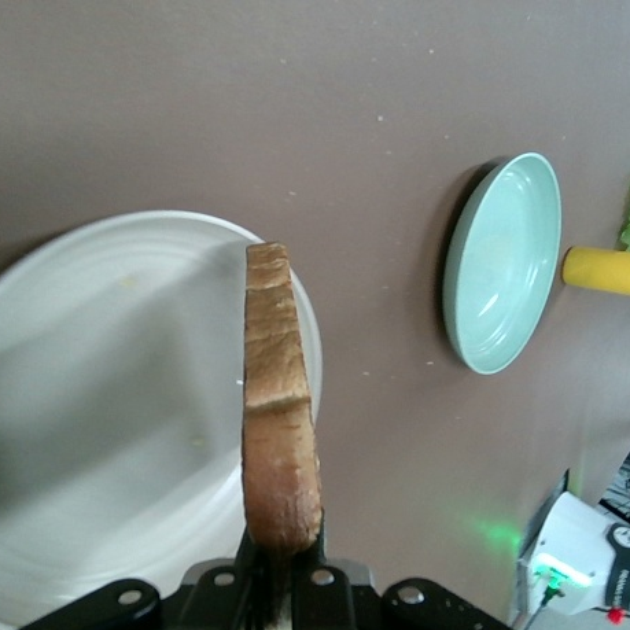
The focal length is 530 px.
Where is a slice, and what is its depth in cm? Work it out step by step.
Pixel: (280, 412)
Opposite edges: (242, 403), (311, 400)
Apparent size = √((311 - 242)² + (403 - 400)²) = 69 px
Actual size ≈ 1.8 cm
Distance = focal length × actual size / apparent size = 530 × 1.8 / 69 = 13.8 cm
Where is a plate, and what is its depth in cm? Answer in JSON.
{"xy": [52, 412], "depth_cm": 23.2}
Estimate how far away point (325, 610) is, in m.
0.103
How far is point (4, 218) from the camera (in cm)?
20.4
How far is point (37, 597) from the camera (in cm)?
23.7
